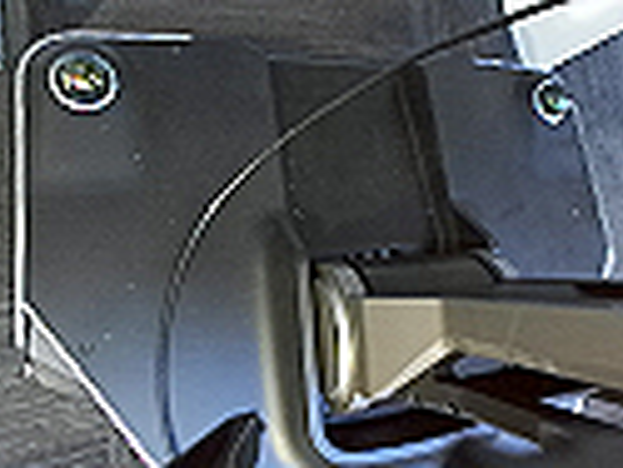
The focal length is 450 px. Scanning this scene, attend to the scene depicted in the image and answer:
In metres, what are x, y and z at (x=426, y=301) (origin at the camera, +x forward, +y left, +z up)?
(0.266, -0.069, -0.040)

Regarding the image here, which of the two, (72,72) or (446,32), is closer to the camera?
(72,72)

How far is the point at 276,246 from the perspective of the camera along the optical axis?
0.42 meters

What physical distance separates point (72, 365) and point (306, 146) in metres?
0.31

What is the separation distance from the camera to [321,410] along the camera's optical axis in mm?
381

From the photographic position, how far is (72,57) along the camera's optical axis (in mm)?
397

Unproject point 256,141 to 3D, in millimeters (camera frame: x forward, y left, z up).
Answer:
(448, 54, 92)

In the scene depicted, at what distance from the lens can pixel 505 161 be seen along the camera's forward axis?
1.791 feet

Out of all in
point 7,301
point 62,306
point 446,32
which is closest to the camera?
point 62,306

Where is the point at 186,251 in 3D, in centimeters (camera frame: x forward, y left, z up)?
(39.8, 11.1, -1.6)

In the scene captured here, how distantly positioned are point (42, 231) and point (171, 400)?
0.578 feet

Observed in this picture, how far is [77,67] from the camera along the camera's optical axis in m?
0.40

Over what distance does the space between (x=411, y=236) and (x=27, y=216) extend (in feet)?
1.23

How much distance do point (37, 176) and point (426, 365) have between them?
34.2 centimetres

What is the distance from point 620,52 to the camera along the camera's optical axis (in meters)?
1.03

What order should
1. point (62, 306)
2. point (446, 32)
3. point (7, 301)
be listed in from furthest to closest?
point (446, 32) → point (7, 301) → point (62, 306)

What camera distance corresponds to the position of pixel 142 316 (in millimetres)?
377

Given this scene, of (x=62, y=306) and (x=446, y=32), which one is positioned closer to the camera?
(x=62, y=306)

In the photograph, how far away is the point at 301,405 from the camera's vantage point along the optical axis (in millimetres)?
381

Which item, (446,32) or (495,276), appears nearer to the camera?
(495,276)

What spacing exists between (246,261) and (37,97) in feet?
0.75

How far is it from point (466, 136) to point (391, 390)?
34.8 centimetres

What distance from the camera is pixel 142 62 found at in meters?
0.43
